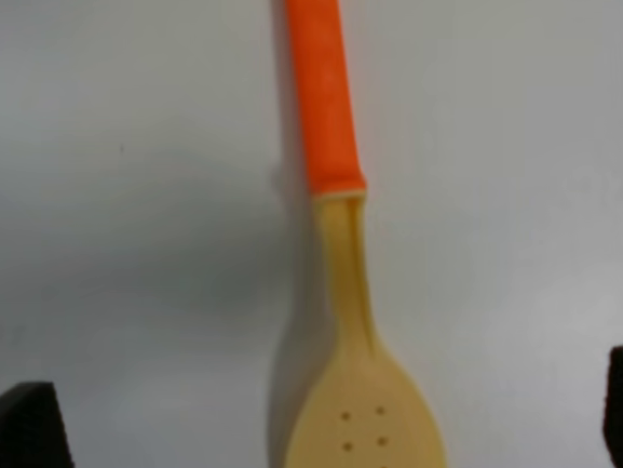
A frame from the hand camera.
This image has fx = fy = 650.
<question>Measure point (527, 413) to point (201, 353), straight line. Report lengths in cm.</question>
<answer>Approx. 8.6 cm</answer>
<question>distance camera point (527, 413)
Report lengths in cm.</question>
<answer>Approx. 17.3 cm</answer>
<question>what is distance of point (66, 218) to the camera
Report lengths in cm.</question>
<answer>Approx. 15.9 cm</answer>
<question>How far back from the lens is point (19, 168)? Report lengths in cm.</question>
<answer>Approx. 15.7 cm</answer>
<question>Quick one: depth of point (50, 364)? Report lengths in cm.</question>
<answer>Approx. 16.0 cm</answer>
<question>Find the distance between point (566, 316) and the camera. Report lengths in cm.</question>
<answer>Approx. 17.3 cm</answer>
